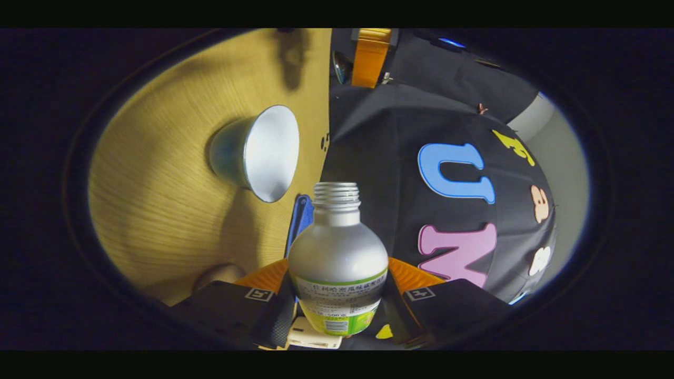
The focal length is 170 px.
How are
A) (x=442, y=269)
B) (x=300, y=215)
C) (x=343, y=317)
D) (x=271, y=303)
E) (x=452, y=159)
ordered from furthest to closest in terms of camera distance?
1. (x=452, y=159)
2. (x=442, y=269)
3. (x=300, y=215)
4. (x=343, y=317)
5. (x=271, y=303)

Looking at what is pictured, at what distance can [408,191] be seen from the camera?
1.713 feet

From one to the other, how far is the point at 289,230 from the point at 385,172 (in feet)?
1.261

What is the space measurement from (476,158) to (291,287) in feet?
2.186

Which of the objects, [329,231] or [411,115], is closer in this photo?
[329,231]

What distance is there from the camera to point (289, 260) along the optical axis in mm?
93

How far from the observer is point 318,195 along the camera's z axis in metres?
0.093

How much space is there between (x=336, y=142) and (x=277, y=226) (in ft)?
1.442

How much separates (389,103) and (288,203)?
1.717ft

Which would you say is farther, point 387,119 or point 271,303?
point 387,119

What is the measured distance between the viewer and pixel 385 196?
0.551 meters

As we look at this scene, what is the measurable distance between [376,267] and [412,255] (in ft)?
1.576

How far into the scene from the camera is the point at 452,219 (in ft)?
1.547

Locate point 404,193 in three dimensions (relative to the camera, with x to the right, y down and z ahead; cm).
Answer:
(21.9, -0.3, 52.8)

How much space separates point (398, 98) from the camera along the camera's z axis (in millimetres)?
490

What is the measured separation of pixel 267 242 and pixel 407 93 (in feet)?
2.188

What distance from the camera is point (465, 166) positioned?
462 mm

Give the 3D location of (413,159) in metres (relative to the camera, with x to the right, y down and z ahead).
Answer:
(0.247, -0.132, 0.505)

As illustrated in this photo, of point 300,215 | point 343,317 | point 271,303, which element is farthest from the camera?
point 300,215

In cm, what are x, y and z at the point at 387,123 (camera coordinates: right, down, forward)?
(17.2, -28.0, 51.7)

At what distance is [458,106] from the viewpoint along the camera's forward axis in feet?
1.354

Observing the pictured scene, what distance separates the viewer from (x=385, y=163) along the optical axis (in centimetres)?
53.9
